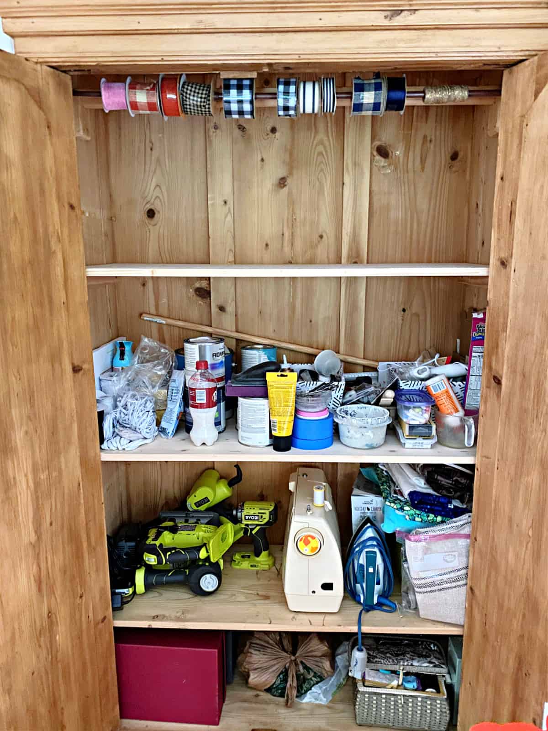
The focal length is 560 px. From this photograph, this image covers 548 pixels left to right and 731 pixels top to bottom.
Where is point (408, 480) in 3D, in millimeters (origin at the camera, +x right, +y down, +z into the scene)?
(381, 325, 1571)

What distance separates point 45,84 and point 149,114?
0.47 m

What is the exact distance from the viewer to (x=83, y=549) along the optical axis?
1.38 meters

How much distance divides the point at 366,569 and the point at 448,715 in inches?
17.1

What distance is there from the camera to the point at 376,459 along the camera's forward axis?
143 cm

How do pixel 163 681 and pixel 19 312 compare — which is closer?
pixel 19 312

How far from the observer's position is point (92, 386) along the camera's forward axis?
138 centimetres

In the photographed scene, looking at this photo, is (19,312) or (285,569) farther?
(285,569)

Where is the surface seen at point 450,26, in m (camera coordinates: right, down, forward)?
(0.35, -0.67, 1.10)

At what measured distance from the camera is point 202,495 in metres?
1.73

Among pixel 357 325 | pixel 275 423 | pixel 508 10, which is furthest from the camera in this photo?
pixel 357 325

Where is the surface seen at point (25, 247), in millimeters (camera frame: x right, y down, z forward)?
(-497, -236, 1109)

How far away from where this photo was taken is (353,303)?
1721mm

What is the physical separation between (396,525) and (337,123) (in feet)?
3.79

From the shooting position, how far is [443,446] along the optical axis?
148 cm

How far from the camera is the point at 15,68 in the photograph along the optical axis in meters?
1.09

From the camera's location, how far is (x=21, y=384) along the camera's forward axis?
1.11 metres

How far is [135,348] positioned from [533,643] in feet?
4.33

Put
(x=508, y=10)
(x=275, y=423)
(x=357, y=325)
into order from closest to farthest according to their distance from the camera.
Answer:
1. (x=508, y=10)
2. (x=275, y=423)
3. (x=357, y=325)

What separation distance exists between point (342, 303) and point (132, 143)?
791 millimetres

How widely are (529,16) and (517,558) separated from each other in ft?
3.67

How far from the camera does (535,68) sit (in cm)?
111

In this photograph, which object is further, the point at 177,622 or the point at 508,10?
the point at 177,622
